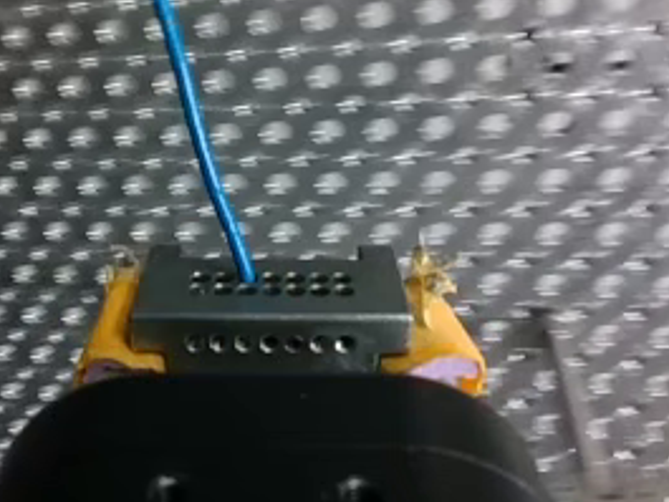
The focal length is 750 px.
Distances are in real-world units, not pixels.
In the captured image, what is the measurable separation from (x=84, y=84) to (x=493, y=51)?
156 millimetres

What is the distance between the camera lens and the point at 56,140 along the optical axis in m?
0.303

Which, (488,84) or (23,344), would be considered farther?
(23,344)

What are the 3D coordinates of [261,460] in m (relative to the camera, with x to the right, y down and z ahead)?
(-0.007, 0.021, 0.075)

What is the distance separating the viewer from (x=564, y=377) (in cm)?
30.5

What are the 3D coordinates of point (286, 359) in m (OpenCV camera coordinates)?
(-0.007, 0.017, 0.117)

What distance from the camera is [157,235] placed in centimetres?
31.1

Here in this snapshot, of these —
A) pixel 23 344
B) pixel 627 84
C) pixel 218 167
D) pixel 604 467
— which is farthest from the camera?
pixel 23 344

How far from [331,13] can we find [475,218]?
9.2 centimetres

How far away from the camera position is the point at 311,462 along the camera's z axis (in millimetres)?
75

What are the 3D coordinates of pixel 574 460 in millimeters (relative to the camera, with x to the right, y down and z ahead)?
(97, 85, 317)

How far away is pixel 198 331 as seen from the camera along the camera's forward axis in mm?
115

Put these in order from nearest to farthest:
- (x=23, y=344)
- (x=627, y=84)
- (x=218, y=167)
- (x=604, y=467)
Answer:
1. (x=627, y=84)
2. (x=218, y=167)
3. (x=604, y=467)
4. (x=23, y=344)

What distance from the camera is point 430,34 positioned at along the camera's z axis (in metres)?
0.268

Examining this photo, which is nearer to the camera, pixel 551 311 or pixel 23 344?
pixel 551 311

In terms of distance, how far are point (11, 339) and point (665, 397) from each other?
0.915 ft

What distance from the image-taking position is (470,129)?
10.93 inches

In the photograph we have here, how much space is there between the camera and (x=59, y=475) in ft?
0.236

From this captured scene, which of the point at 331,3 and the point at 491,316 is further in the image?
the point at 491,316

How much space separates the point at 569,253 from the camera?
11.35 inches

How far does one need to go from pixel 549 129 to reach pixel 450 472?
0.219 m

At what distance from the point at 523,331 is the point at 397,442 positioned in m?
0.233

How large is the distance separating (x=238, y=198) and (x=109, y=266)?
68mm
